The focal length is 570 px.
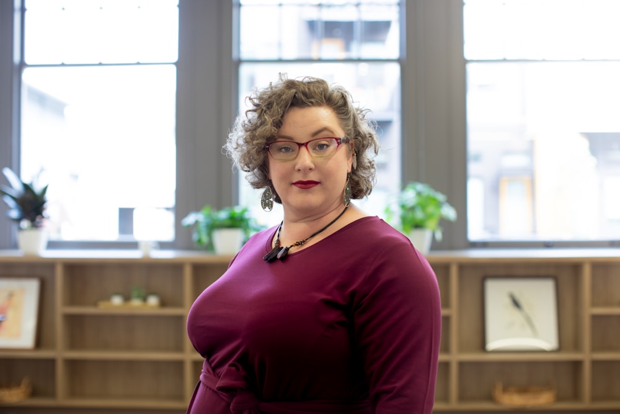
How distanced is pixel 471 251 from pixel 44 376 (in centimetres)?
290

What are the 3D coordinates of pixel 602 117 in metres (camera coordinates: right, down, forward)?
(2.01, -0.61, 3.92)

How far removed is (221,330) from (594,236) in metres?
3.37

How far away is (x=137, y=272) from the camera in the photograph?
3693 millimetres

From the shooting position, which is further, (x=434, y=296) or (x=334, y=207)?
(x=334, y=207)

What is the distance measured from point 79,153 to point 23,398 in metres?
1.64

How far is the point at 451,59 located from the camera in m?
3.79

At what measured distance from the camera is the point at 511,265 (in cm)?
358

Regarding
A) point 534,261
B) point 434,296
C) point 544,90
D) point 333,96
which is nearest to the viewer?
point 434,296

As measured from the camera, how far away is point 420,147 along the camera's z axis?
3.79 metres

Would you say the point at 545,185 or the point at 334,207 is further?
the point at 545,185

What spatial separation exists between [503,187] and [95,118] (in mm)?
2875

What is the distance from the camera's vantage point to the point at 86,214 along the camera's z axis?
401 centimetres

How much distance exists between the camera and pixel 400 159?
390 cm

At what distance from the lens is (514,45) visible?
3902mm

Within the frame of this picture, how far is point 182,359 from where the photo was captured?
3439mm

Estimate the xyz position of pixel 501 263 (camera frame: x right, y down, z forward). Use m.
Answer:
(1.17, 0.34, 3.49)

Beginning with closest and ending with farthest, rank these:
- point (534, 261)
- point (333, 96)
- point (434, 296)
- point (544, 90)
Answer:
point (434, 296)
point (333, 96)
point (534, 261)
point (544, 90)

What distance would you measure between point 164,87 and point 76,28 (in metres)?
0.79

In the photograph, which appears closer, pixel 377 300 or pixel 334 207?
pixel 377 300

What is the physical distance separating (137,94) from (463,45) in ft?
7.38

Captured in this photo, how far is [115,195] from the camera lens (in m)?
4.01

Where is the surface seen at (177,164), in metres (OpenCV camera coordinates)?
(-0.90, -0.28, 3.87)
